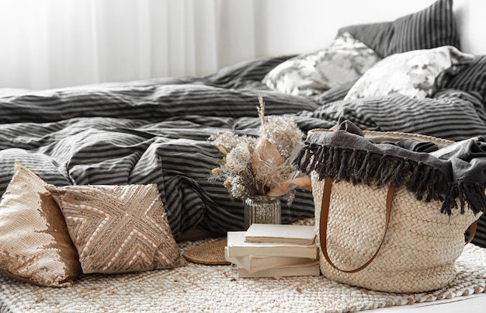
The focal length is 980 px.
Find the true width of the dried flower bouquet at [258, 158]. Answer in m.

roughly 0.276 m

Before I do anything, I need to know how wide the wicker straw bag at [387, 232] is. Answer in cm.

Around 42.5 cm across.

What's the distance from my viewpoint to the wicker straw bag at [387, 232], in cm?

Roughly 258.1 cm from the viewpoint.

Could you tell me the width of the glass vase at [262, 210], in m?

roughly 0.107 m

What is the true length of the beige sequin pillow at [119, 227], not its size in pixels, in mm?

Roughly 447 mm.

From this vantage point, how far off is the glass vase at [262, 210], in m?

Depth: 2.922 m.

